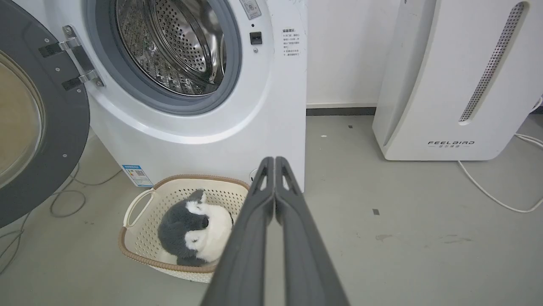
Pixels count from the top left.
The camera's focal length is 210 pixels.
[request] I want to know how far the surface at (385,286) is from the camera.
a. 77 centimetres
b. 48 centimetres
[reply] b
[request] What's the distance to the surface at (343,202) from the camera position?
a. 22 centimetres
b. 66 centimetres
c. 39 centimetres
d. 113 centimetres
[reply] b
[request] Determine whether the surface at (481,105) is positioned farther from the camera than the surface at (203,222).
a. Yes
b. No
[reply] a
